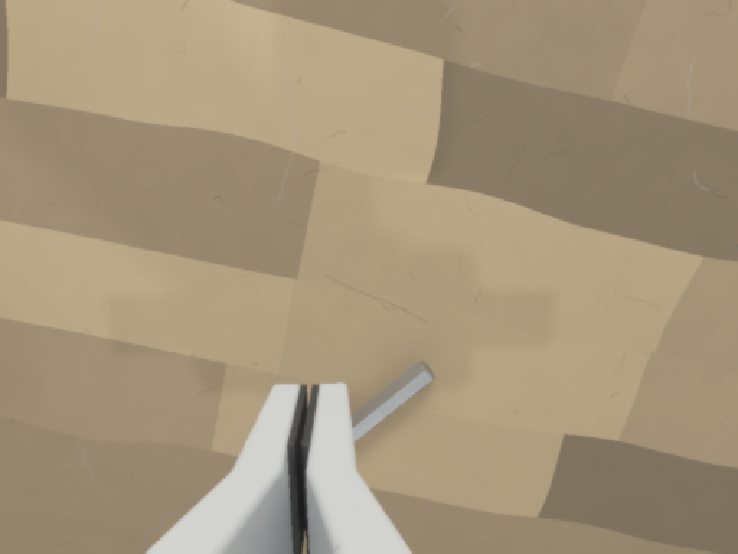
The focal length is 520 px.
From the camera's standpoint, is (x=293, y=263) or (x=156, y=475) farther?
(x=156, y=475)

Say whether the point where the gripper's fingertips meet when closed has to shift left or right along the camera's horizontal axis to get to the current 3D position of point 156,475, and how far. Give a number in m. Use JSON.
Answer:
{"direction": "left", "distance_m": 0.068}

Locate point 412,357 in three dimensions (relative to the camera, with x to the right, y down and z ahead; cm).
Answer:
(1.5, 2.8, 18.2)

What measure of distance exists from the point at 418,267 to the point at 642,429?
0.346 feet

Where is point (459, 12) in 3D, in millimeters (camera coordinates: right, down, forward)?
(26, -76, 149)

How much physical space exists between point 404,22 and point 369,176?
0.148ft

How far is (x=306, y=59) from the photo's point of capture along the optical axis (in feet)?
0.500

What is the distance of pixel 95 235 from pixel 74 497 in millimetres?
104

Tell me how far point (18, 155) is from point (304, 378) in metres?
0.115

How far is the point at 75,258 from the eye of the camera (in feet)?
0.556

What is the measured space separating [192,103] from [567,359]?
0.150 meters

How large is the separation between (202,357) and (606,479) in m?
0.158

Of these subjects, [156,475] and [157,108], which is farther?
[156,475]

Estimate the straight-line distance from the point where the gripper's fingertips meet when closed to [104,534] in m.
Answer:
0.147

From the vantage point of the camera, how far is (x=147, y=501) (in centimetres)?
19.8

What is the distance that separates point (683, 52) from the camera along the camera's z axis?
15.3cm

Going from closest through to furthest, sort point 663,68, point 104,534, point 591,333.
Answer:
1. point 663,68
2. point 591,333
3. point 104,534

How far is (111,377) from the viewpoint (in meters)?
0.182

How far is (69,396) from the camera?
0.184m

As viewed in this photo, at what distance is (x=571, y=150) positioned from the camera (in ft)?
0.529

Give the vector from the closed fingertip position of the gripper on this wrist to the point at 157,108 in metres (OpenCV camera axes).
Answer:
(-0.052, -0.084, 0.046)

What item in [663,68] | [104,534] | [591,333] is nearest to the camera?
[663,68]

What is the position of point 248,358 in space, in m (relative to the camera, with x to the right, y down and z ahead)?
(-0.042, 0.029, 0.181)

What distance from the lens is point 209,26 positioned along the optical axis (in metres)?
0.149

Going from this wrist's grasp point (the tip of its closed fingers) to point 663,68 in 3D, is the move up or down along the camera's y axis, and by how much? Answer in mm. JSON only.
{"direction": "up", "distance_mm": 96}

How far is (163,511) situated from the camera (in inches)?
7.86
